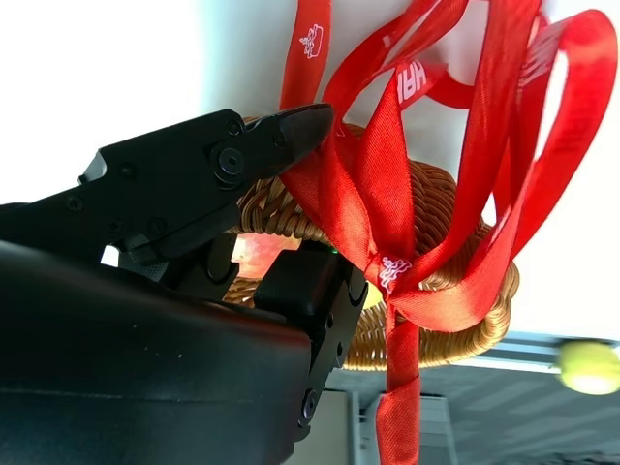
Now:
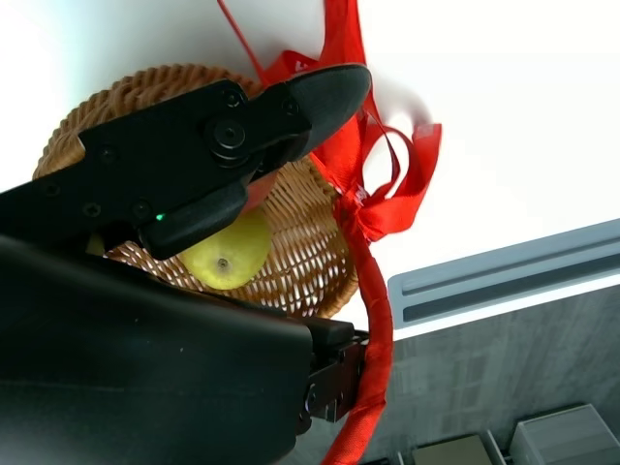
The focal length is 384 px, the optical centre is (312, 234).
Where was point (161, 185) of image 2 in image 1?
on the gripper
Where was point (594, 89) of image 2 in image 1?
[545, 237]
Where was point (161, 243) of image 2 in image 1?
on the gripper
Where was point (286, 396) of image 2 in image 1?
on the gripper
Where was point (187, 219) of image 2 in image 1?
on the gripper
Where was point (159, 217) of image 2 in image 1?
on the gripper
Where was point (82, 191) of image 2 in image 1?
on the gripper
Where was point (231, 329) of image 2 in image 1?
on the gripper
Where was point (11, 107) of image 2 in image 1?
out of view
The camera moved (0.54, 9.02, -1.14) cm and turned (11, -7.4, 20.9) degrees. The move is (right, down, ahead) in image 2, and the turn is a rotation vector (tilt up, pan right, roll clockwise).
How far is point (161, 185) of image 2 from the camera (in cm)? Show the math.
Same point in image 1: it moves with the camera, so can't triangulate
Estimated depth ≈ 7.6 cm
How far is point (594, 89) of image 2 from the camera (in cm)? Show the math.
Same point in image 1: (545, 237)
Lens distortion: small
Without the rotation = (545, 237) rotated by (-11, 7.4, -20.9) degrees = (615, 212)
Disparity in y = 212 - 89 = 123 px
Pixels from centre = 212 - 234 = -22 px
Depth = (focal length * move down - pixels from centre * move ahead) / disparity = (384 * 9.02 - (-22) * (-1.14)) / 123 = (3463.68 - 25.08) / 123 = 3438.6 / 123 = 28.0 cm
